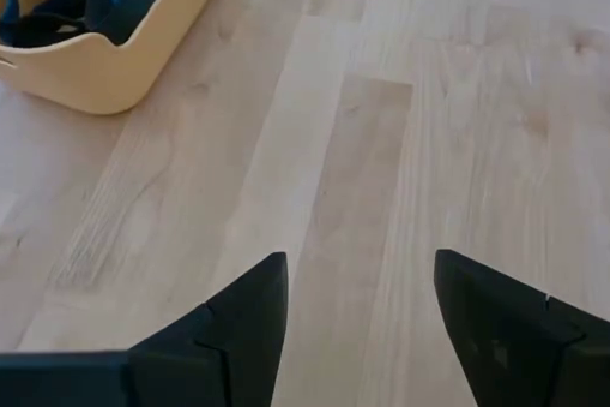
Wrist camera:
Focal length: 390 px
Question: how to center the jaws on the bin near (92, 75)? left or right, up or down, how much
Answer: 14.2 cm to the left, 4.4 cm up

